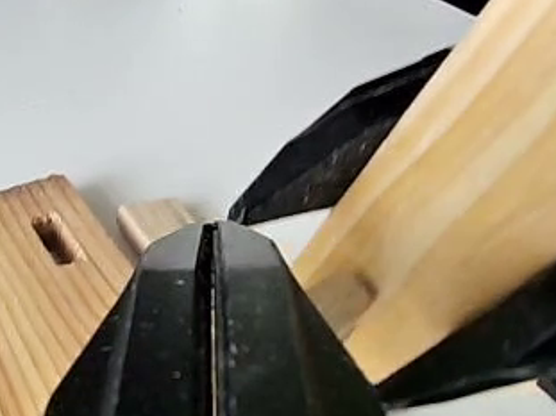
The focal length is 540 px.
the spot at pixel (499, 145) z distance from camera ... 101 mm
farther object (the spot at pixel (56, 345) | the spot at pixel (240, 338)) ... the spot at pixel (56, 345)
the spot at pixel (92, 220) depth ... 276 mm
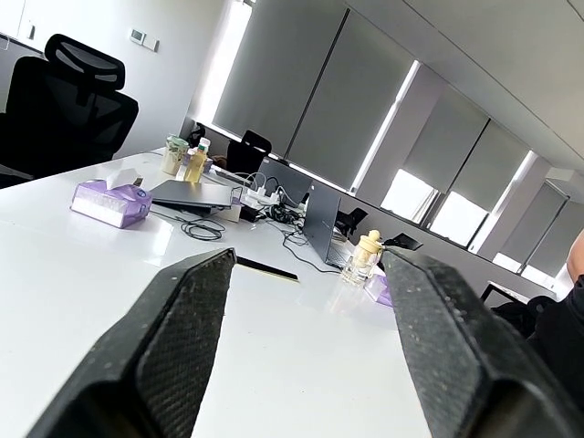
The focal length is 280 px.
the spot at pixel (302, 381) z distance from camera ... 386 mm
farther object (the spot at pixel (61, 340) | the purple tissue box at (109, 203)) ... the purple tissue box at (109, 203)
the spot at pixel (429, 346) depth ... 67 mm
